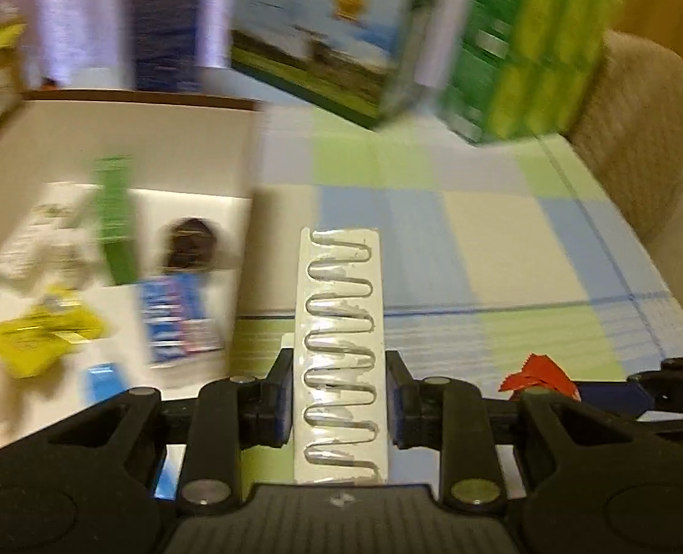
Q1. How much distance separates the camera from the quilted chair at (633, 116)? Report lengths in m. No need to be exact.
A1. I'd estimate 0.74 meters.

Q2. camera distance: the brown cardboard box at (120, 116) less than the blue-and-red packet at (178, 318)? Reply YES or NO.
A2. NO

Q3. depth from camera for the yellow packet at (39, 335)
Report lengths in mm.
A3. I'd estimate 297 millimeters.

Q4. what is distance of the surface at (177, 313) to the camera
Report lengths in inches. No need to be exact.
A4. The camera is 13 inches from the surface at (177, 313).

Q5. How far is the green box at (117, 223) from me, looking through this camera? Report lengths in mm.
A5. That's 341 millimeters.

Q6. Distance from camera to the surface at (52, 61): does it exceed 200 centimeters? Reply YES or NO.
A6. NO

